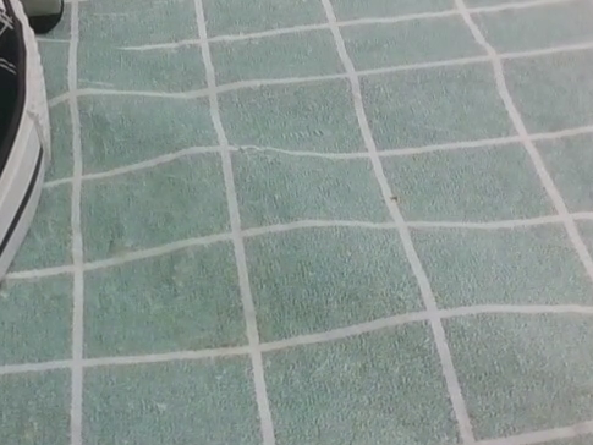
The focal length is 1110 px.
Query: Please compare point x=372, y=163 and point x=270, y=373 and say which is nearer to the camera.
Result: point x=270, y=373
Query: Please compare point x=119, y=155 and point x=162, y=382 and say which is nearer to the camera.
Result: point x=162, y=382
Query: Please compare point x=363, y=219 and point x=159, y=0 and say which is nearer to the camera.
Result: point x=363, y=219
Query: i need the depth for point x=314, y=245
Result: 0.334m
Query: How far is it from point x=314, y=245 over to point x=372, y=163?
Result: 0.044m
